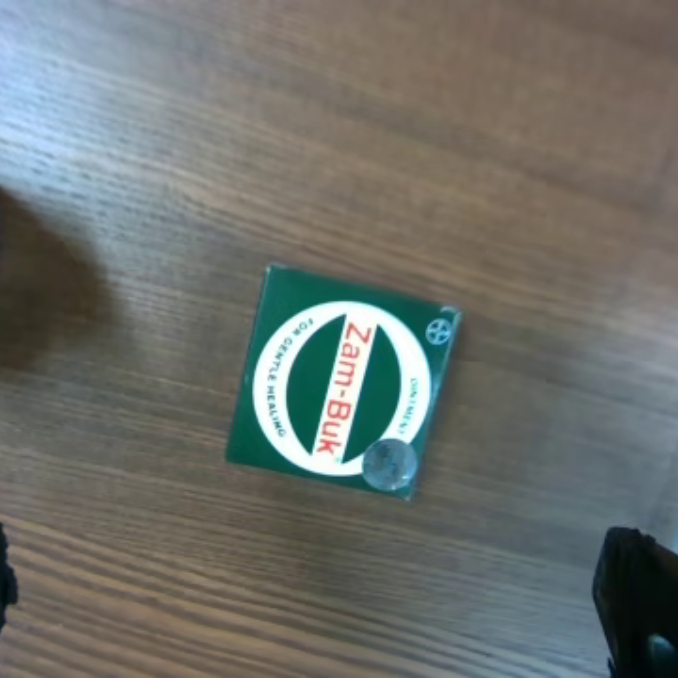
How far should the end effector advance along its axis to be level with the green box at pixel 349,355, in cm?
It's 9.8 cm.
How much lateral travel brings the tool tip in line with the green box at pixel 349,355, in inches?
Estimate: 0.5 in to the right.
